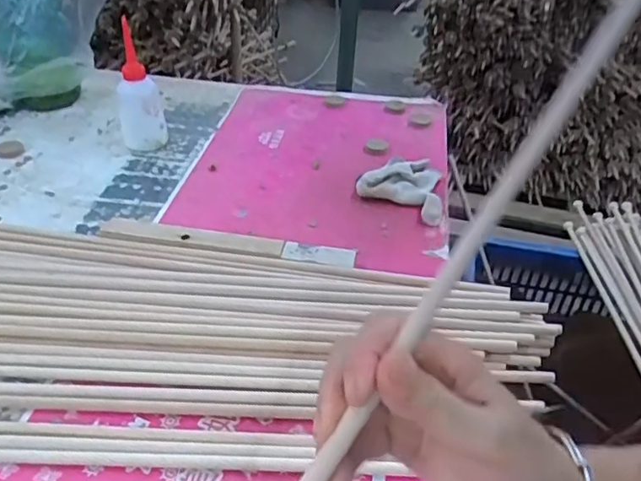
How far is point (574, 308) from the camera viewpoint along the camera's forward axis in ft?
3.71

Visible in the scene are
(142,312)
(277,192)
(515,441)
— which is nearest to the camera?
(515,441)

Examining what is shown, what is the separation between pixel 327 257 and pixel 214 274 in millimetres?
122

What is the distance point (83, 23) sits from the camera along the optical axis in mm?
863

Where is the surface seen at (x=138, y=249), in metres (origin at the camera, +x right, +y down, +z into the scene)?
(-0.198, 0.010, 0.633)

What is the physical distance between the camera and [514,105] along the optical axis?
1601 mm

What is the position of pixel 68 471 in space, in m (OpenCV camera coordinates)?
(-0.192, 0.176, 0.447)

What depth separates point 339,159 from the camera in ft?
2.75

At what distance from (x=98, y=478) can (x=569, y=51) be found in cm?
146.2

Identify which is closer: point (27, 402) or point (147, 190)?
point (27, 402)

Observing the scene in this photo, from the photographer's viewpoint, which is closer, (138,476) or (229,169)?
(138,476)

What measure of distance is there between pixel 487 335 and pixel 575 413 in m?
0.67

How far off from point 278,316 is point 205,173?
301 mm

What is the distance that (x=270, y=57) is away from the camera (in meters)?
1.94

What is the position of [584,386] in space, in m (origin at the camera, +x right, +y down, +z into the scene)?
(0.560, 0.308, 1.211)

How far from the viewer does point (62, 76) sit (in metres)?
0.90

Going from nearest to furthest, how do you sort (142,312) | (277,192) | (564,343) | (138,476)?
(138,476) → (142,312) → (277,192) → (564,343)

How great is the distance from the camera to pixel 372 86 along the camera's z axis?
2678 mm

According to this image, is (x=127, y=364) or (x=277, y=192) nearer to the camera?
(x=127, y=364)

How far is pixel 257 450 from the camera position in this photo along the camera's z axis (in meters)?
0.46

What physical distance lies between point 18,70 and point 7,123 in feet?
0.28

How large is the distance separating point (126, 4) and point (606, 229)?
1.16 metres

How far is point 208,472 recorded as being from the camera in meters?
0.45
